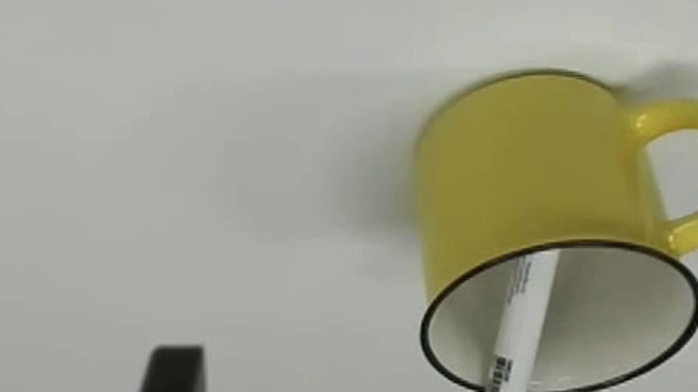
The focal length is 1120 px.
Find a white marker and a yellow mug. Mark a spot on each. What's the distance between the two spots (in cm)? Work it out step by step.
White marker: pixel (512, 368), depth ≈ 40.5 cm
Yellow mug: pixel (531, 164), depth ≈ 37.5 cm
Gap in the image plane ≈ 7.1 cm
Depth gap = 40.5 - 37.5 = 3.0 cm
Straight-line distance = √(gap in the image plane² + depth gap²) = √(7.1² + 3.0²) = 7.7 cm
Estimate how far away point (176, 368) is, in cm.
14.9
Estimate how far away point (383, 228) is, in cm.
47.5
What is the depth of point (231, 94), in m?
0.41
